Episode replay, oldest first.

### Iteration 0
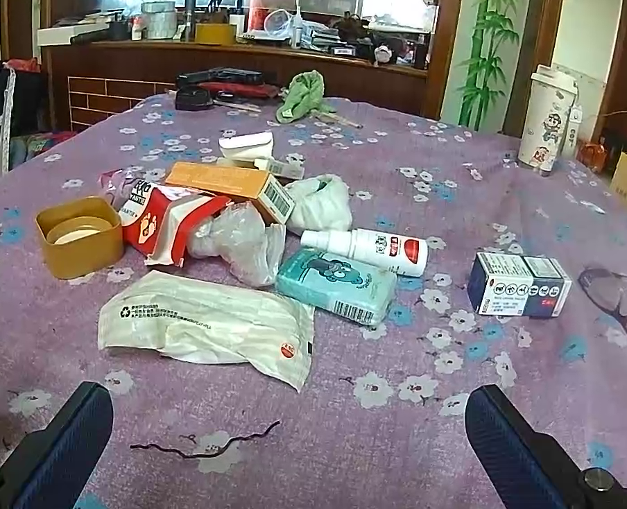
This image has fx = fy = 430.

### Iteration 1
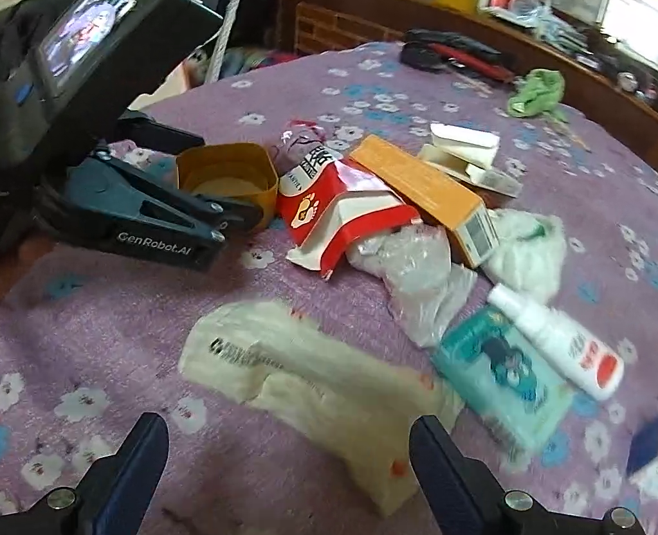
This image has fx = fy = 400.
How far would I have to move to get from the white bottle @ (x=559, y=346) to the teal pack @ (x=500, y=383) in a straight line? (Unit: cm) Looks like 5.7 centimeters.
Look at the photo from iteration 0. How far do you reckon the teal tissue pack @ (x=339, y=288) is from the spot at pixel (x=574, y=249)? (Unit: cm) Straight line: 32.0 centimeters.
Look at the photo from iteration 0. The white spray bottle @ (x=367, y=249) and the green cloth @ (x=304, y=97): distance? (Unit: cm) My estimate is 47.8 centimeters.
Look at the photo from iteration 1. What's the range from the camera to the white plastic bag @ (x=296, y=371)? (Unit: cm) Roughly 15.7 centimeters.
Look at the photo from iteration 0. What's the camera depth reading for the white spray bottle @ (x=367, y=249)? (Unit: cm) 32.5 centimeters or so.
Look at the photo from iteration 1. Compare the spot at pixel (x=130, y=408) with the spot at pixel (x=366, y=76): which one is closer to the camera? That would be the spot at pixel (x=130, y=408).
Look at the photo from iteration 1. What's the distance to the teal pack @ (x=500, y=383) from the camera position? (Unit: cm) Approximately 17.2 centimeters.
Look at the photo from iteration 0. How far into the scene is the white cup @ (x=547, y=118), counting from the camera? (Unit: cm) That's 62.3 centimeters.
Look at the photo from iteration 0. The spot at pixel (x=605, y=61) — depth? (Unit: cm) Somewhere near 340.9 centimeters.
